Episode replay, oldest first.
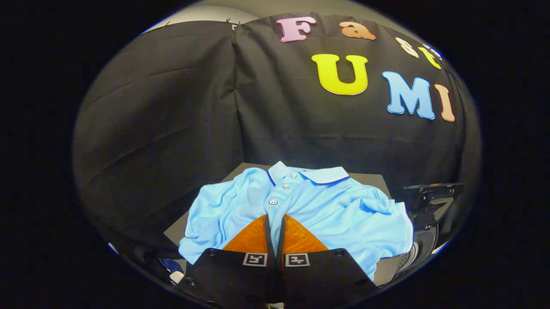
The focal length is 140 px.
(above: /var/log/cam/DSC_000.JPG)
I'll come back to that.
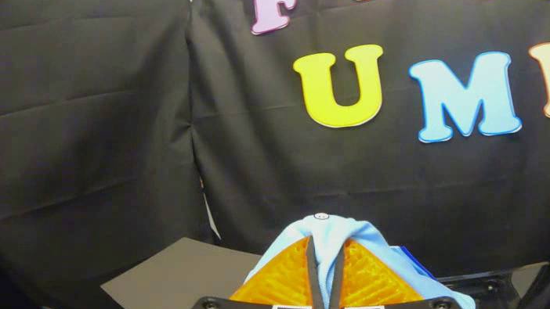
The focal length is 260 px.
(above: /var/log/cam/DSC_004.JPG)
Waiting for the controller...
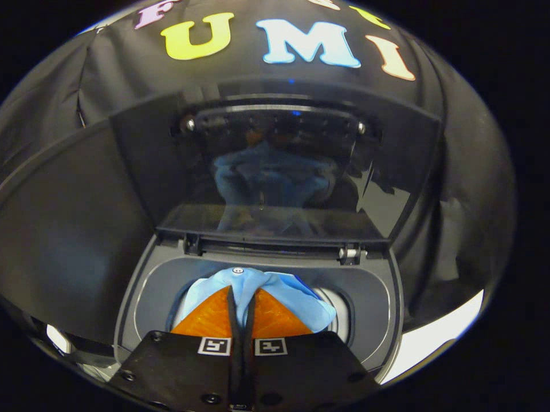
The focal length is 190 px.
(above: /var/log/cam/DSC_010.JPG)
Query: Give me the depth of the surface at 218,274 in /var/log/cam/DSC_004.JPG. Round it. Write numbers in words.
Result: Forty-four centimetres
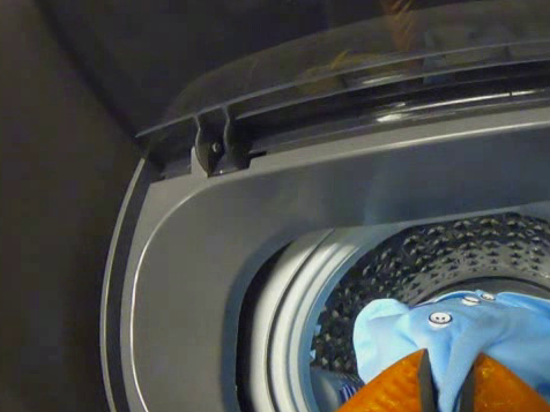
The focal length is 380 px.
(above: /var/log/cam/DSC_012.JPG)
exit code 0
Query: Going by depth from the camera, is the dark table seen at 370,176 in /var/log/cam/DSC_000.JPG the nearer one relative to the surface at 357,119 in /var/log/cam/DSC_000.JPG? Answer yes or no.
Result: Yes
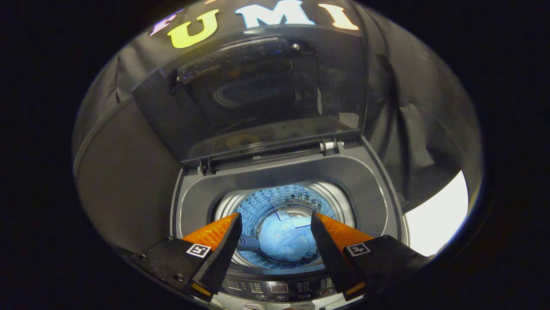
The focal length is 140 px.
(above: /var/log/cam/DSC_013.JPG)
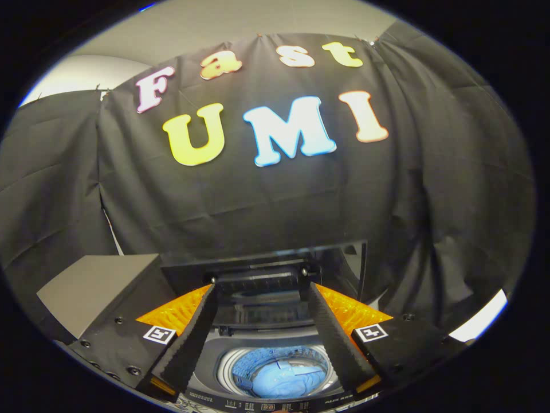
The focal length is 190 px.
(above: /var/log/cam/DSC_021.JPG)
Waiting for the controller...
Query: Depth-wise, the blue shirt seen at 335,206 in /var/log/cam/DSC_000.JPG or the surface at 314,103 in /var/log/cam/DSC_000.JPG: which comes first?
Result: The blue shirt seen at 335,206 in /var/log/cam/DSC_000.JPG
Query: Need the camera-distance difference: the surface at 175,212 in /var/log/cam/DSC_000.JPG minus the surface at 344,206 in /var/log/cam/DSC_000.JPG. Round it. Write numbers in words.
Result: Forty-one centimetres
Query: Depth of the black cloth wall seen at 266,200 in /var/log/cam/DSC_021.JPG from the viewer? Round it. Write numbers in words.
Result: Eighty-two centimetres
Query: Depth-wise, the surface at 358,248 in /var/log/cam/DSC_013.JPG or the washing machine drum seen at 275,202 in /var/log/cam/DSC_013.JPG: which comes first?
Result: The surface at 358,248 in /var/log/cam/DSC_013.JPG
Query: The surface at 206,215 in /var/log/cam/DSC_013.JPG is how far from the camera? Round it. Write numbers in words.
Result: Twenty-four centimetres
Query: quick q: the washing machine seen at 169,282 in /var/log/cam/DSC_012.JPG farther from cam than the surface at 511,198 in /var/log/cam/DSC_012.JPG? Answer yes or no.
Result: Yes
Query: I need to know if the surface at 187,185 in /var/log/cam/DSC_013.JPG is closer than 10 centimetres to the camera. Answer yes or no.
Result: No
